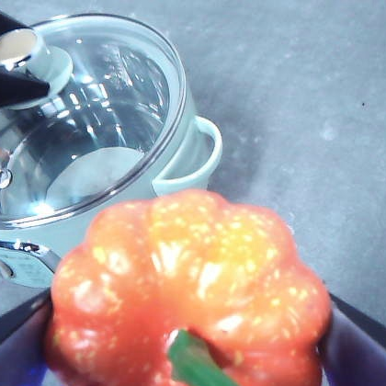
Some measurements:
[INFO] measured fingertip distance to the orange-red pumpkin @ (192,304): 4cm
